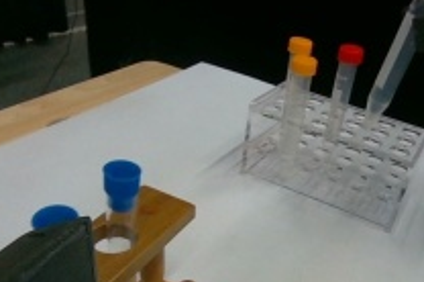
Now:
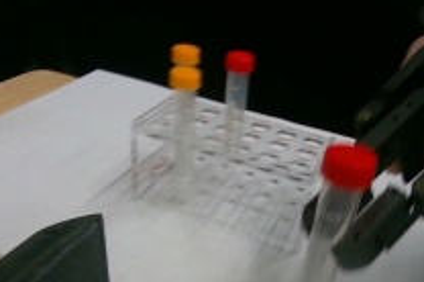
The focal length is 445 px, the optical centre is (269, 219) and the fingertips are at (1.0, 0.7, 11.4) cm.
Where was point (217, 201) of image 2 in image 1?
[317, 179]
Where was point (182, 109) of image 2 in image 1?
[294, 94]
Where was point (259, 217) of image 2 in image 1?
[356, 197]
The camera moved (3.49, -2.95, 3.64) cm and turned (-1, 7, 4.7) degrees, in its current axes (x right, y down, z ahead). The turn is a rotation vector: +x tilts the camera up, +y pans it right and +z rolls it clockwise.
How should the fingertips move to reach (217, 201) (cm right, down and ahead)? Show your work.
In image 1: (317, 179)
Lens distortion: small
Corrected for the turn = (317, 179) rotated by (1, -7, -4.7) degrees = (259, 170)
Parallax in x = 259 - 217 = 42 px
Pixels from centre = 259 - 269 = -10 px
Depth = (focal length × move right - pixels from centre × move ahead) / parallax = (445 × 3.49 - (-10) × 3.64) / 42 = (1553.05 - (-36.4)) / 42 = 1589.45 / 42 = 37.8 cm
Right of the camera = (x - centre x) × depth / focal length = (217 - 269) × 37.8 / 445 = -4.4 cm
Down from the camera = (y - centre y) × depth / focal length = (201 - 219) × 37.8 / 445 = -1.5 cm
From the fingertips = (right, down, depth) - fingertips = (-4.4, -1.5, 37.8) - (1.0, 0.7, 11.4) = (-5.4, -2.2, 26.4) cm
Between the fingers? no
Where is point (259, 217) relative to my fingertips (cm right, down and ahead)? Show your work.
In image 1: (356, 197)
Lens distortion: small
Corrected for the turn = (356, 197) rotated by (1, -7, -4.7) degrees = (298, 185)
Parallax in x = 298 - 259 = 39 px
Pixels from centre = 298 - 269 = 29 px
Depth = (focal length × move right - pixels from centre × move ahead) / parallax = (445 × 3.49 - 29 × 3.64) / 39 = (1553.05 - 105.56) / 39 = 1447.49 / 39 = 37.1 cm
Right of the camera = (x - centre x) × depth / focal length = (259 - 269) × 37.1 / 445 = -0.8 cm
Down from the camera = (y - centre y) × depth / focal length = (217 - 219) × 37.1 / 445 = -0.2 cm
From the fingertips = (right, down, depth) - fingertips = (-0.8, -0.2, 37.1) - (1.0, 0.7, 11.4) = (-1.8, -0.9, 25.7) cm
Between the fingers? no
